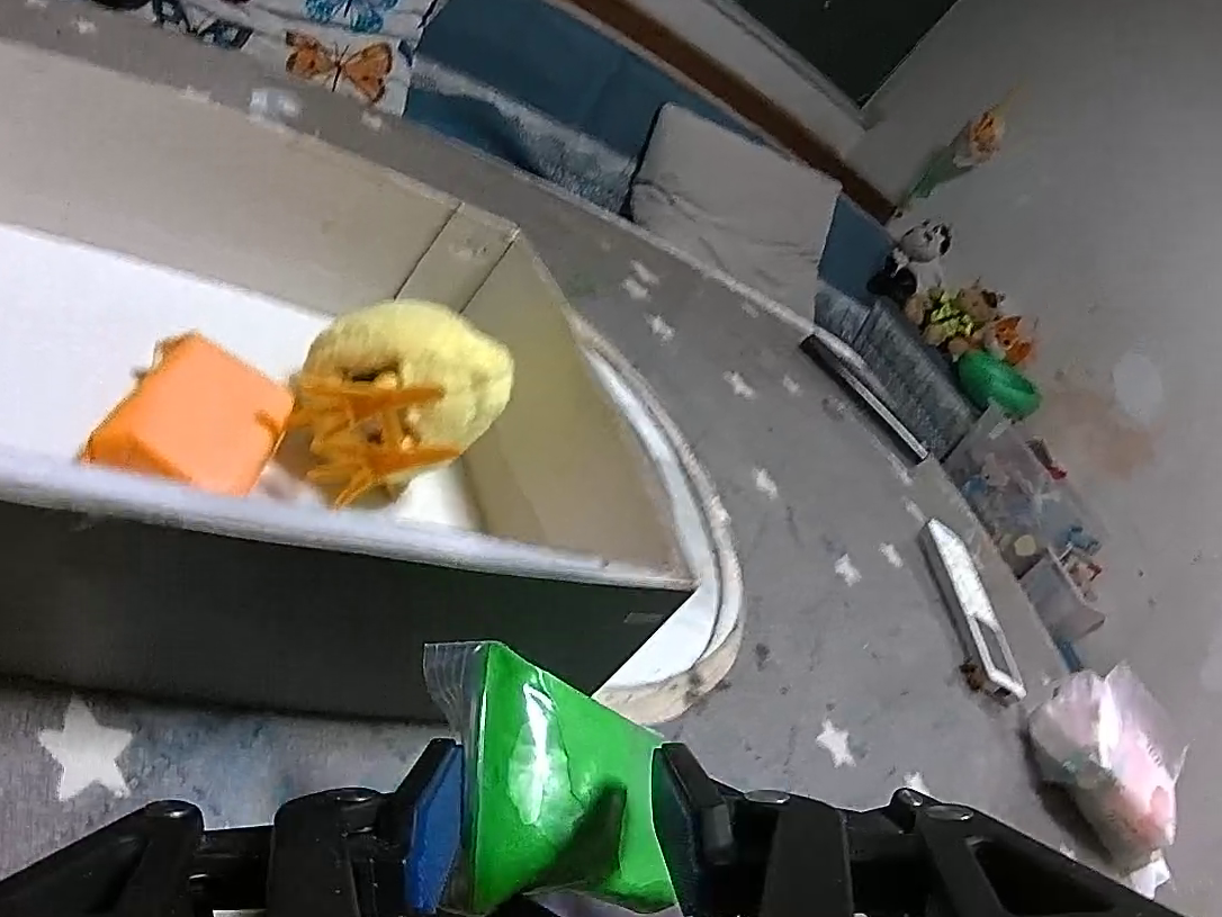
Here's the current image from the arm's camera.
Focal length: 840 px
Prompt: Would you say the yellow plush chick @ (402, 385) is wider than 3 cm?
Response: Yes.

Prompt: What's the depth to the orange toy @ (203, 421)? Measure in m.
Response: Approximately 0.210 m.

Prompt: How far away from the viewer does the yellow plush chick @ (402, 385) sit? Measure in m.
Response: Close to 0.230 m.

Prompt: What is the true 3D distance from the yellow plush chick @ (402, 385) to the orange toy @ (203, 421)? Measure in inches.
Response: The distance is about 2.2 in.

